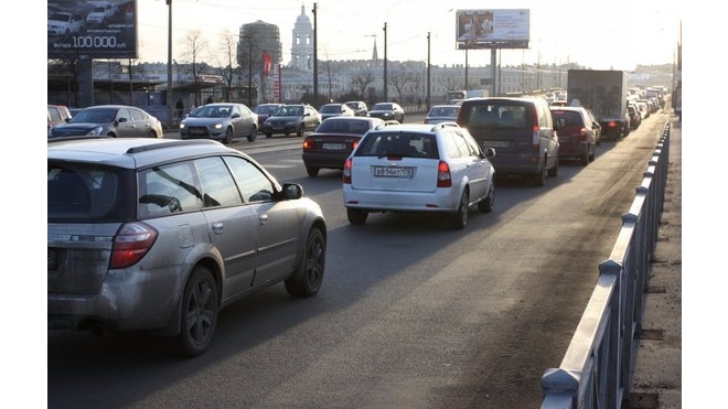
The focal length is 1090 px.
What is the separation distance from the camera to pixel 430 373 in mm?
7012

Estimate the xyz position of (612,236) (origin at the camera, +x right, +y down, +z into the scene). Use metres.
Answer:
(3.22, 0.41, 14.14)

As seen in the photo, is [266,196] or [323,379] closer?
[323,379]

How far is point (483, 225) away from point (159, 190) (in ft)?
28.4

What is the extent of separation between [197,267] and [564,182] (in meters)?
17.5

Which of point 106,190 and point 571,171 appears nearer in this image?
point 106,190

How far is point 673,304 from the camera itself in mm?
9602

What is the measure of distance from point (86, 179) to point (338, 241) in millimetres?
6551

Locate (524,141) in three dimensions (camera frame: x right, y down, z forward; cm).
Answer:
(322, -126, 2194)

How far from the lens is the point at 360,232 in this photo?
14508mm

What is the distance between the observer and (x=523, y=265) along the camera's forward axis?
11.6m

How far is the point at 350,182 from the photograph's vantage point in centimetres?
1503

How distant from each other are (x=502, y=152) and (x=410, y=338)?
14.5 m

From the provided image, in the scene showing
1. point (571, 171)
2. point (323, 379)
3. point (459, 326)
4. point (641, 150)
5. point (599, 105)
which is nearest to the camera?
point (323, 379)

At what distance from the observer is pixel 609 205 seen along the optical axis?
18516 millimetres

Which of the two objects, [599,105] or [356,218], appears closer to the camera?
[356,218]

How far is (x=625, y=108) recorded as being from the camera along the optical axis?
50.9m

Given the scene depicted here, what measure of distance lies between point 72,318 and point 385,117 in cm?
5482

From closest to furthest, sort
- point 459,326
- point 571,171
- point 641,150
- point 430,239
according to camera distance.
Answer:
point 459,326 < point 430,239 < point 571,171 < point 641,150

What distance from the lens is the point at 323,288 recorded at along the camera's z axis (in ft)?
33.3

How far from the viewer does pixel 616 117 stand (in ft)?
158

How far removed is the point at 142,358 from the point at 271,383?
1.13 meters

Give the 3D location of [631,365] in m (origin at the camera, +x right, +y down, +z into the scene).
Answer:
(1.73, 1.04, 7.07)
